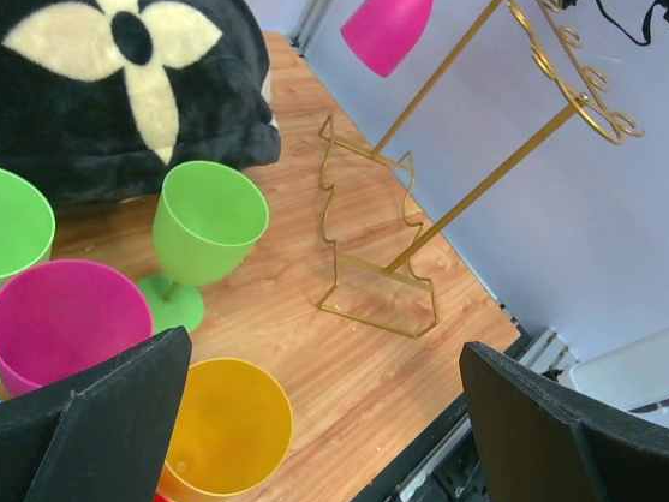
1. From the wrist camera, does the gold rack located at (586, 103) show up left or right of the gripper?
right
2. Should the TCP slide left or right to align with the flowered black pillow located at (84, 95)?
left
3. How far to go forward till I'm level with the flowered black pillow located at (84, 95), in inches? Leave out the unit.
9
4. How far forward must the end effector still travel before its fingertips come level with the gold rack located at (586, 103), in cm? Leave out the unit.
30
